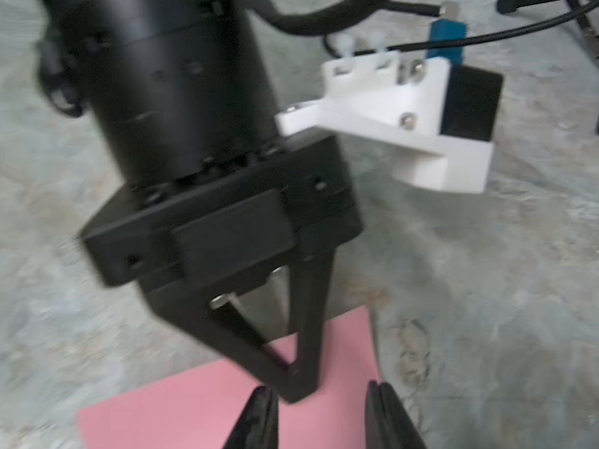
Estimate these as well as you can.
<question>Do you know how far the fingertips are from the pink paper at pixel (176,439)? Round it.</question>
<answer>Around 9cm, I'd say.</answer>
